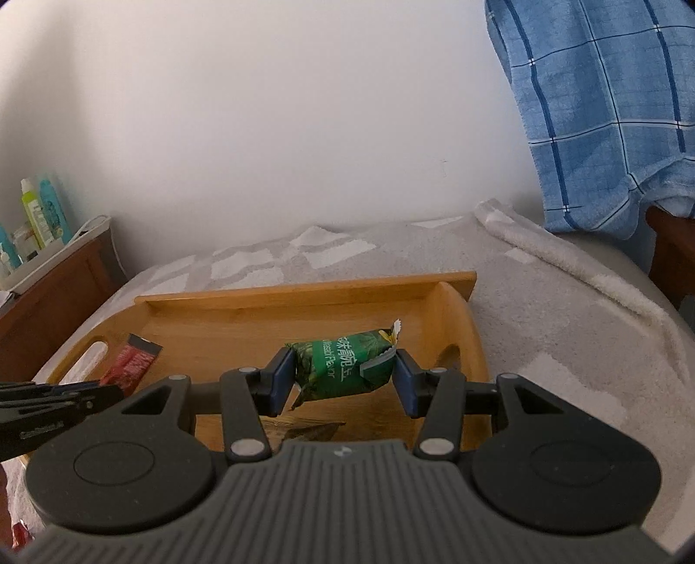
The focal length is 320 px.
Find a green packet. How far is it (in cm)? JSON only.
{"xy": [351, 365], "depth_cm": 12.6}
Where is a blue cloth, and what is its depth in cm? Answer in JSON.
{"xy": [607, 155], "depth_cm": 28.7}
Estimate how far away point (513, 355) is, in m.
0.190
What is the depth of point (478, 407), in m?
0.086
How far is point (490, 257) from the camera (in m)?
0.313
